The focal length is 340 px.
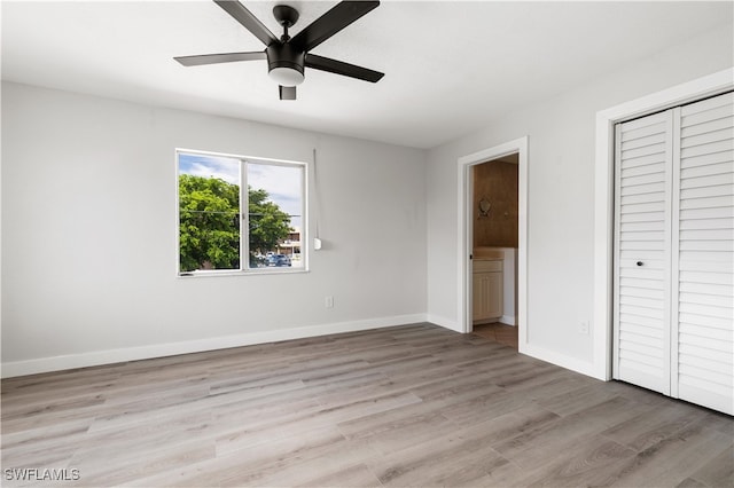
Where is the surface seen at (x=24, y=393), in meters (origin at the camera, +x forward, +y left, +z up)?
(2.55, 2.55, -1.12)

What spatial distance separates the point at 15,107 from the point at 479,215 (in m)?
5.41

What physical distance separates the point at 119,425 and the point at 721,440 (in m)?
3.53

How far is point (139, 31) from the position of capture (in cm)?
219

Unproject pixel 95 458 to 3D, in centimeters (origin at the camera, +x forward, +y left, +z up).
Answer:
(179, 142, -113)

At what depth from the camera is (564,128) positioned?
10.0ft

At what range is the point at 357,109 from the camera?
11.3 feet

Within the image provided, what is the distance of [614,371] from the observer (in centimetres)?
276

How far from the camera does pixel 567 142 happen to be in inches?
120

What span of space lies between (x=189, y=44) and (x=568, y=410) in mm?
3536

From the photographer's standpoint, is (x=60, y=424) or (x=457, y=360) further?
(x=457, y=360)

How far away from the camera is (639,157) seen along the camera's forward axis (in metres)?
2.60

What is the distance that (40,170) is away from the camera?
295 cm

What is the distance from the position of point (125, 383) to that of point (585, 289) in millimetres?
3871

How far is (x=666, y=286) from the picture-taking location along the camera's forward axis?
96.0 inches

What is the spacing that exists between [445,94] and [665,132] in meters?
1.67

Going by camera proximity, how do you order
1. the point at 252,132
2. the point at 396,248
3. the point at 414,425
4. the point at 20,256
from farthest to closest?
the point at 396,248 → the point at 252,132 → the point at 20,256 → the point at 414,425

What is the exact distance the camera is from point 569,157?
3.03 meters

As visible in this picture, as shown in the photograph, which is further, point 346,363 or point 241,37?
point 346,363

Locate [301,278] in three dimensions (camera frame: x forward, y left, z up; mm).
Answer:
(4062, 783, -415)

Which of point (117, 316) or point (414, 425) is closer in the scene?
point (414, 425)

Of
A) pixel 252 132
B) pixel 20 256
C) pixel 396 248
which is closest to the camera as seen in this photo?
pixel 20 256

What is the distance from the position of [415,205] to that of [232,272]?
256 cm
